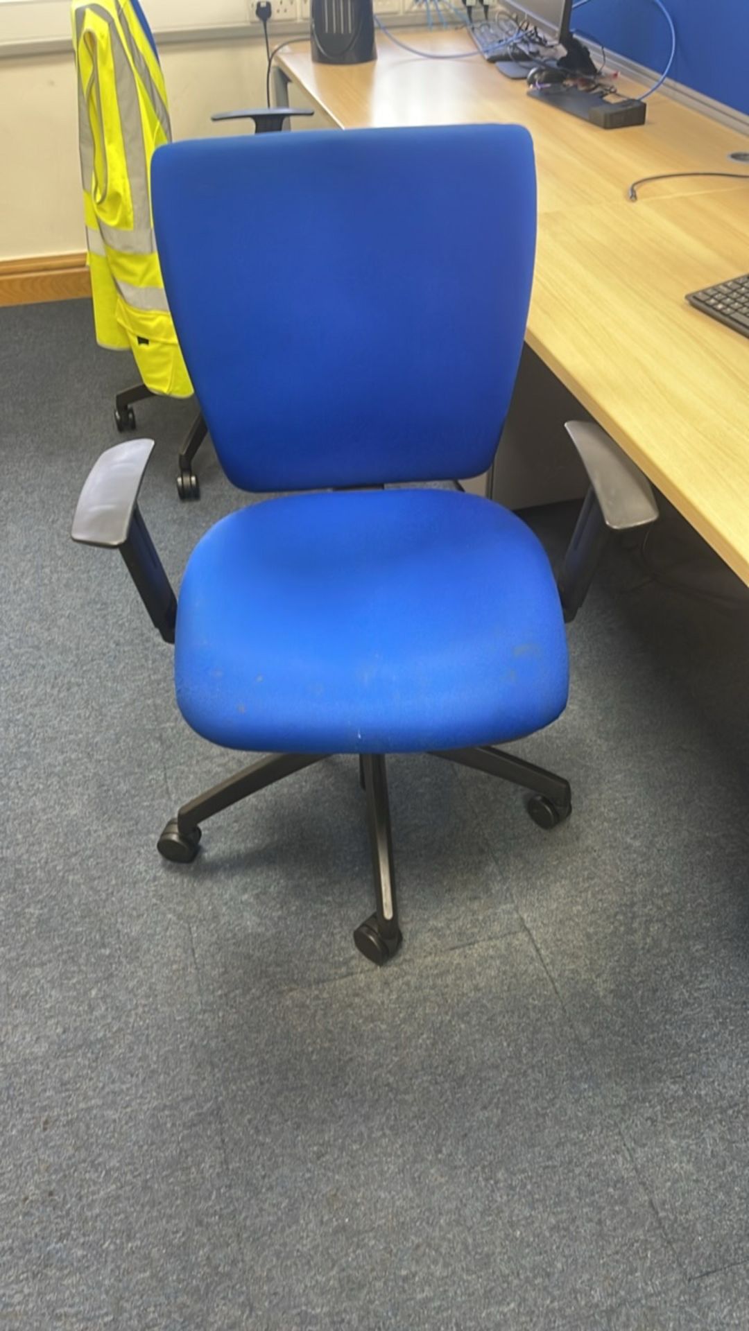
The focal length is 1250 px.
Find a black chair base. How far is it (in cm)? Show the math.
Position in the image: (377, 817)
Opposite edges: (161, 833), (569, 805)
Span in pixels = √((569 - 161)² + (833 - 805)²) = 409 px
Real span ≈ 61.4 cm
Distance = focal length · real span / span in pixels = 1250 · 61.4 / 409 = 187.7 cm
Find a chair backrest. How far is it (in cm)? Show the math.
Position in the image: (349, 296)
Opposite edges: (170, 309), (530, 283)
Span in pixels = √((530 - 170)² + (309 - 283)²) = 361 px
Real span ≈ 46.6 cm
Distance = focal length · real span / span in pixels = 1250 · 46.6 / 361 = 161.4 cm
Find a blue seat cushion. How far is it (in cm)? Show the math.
Position in the image: (369, 624)
Opposite edges: (177, 630), (562, 622)
Span in pixels = √((562 - 177)² + (630 - 622)²) = 385 px
Real span ≈ 48.1 cm
Distance = focal length · real span / span in pixels = 1250 · 48.1 / 385 = 156.2 cm
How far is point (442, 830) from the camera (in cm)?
196.1
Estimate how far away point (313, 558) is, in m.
1.680
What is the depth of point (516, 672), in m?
1.520
